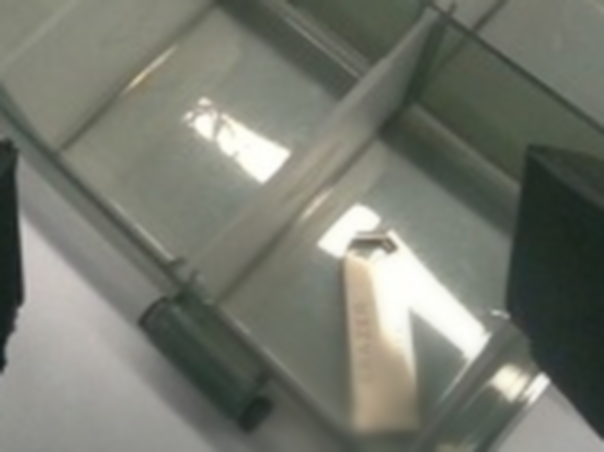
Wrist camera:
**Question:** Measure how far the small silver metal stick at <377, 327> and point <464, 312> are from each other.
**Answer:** Approx. 0.018 m

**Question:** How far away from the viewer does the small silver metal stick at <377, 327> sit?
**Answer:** Approx. 0.159 m

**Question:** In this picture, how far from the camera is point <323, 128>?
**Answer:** Approx. 0.129 m

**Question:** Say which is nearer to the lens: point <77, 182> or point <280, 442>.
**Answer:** Point <77, 182>

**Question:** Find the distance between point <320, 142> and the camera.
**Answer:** Approx. 0.130 m

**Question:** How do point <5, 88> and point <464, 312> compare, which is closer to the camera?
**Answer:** Point <5, 88>

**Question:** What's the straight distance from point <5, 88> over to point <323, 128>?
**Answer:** Approx. 0.057 m

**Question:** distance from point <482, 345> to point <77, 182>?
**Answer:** Approx. 0.086 m

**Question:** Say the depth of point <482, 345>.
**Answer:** Approx. 0.162 m

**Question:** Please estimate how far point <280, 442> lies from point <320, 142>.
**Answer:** Approx. 0.062 m

